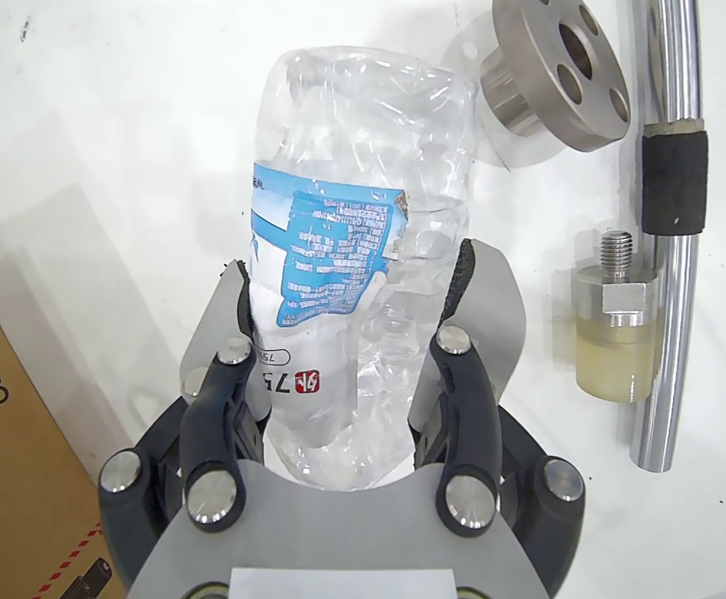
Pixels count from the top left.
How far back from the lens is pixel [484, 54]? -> It's about 110 millimeters away.
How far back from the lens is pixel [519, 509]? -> It's about 72 millimeters away.
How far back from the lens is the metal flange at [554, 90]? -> It's about 78 millimeters away.
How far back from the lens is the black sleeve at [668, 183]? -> It's about 103 millimeters away.
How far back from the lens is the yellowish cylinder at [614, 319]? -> It's about 119 millimeters away.
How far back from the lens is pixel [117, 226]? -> It's about 162 millimeters away.
